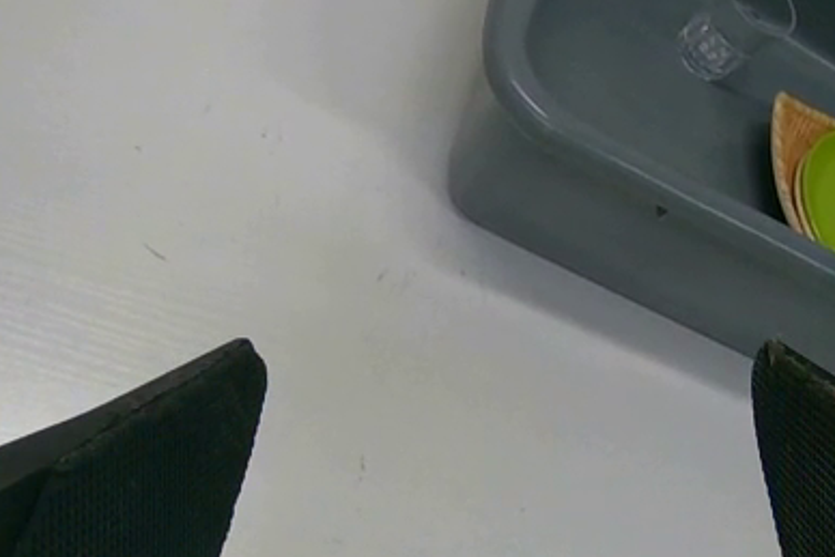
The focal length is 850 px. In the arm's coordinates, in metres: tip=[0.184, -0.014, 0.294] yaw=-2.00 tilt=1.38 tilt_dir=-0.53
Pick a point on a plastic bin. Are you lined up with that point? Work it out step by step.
Plastic bin: at (625, 168)
Where the gripper would land if lowered vertically: (220, 549)
Gap right in the picture ≈ 0.126 m
Gap up in the picture ≈ 0.157 m
Picture right, in the arm's axes = (cos(yaw), sin(yaw)) = (cos(-2.00), sin(-2.00)) = (-0.416, -0.909)
Picture up, in the arm's axes = (-sin(yaw), cos(yaw)) = (0.909, -0.416)
Move = gap right * picture right + gap up * picture up = 0.126 * (-0.416, -0.909) + 0.157 * (0.909, -0.416) = (0.090, -0.180) m
New position = tip + move = (0.184, -0.014) + (0.090, -0.180) = (0.274, -0.194) m
Length of the move = sqrt(0.090^2 + (-0.180)^2) = 0.201 m
Lined up (within 0.02 m)? 0.201 >= 0.02, so no
